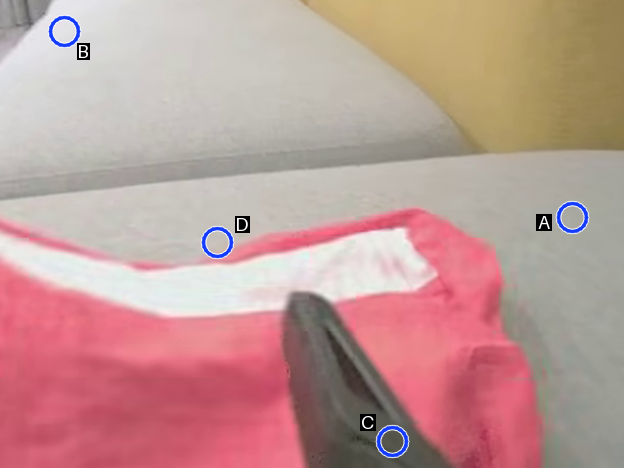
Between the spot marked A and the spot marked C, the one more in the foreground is the spot marked C.
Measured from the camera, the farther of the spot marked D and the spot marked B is the spot marked B.
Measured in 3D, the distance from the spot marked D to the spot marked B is 0.870 m.
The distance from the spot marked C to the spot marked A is 0.370 m.
